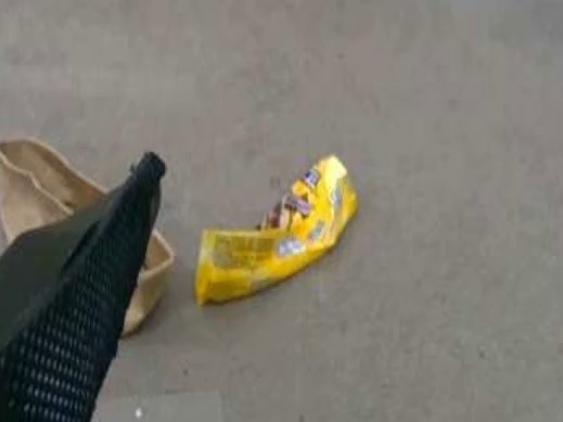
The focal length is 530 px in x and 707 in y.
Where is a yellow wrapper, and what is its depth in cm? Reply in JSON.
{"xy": [278, 231], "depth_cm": 53.5}
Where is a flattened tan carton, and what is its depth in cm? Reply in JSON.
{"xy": [43, 189], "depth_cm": 50.4}
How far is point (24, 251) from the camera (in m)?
0.096
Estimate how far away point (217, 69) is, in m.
0.759
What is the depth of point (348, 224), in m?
0.597
